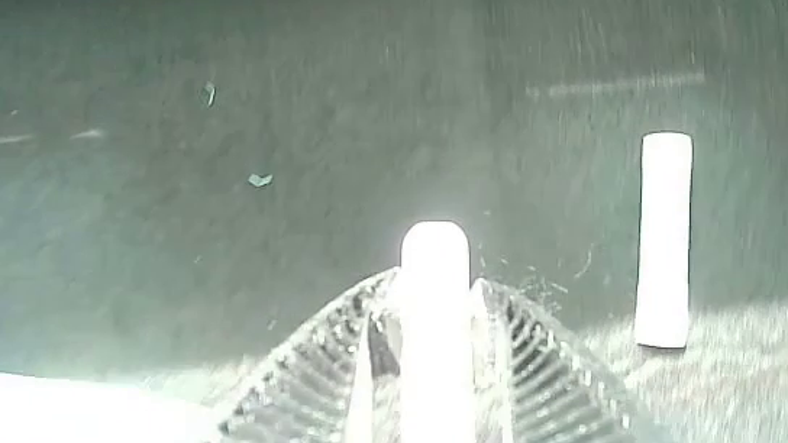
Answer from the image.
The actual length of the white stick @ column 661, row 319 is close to 3.7 inches.
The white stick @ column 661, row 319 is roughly 0.8 inches across.
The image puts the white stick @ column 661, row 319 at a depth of 11.2 inches.
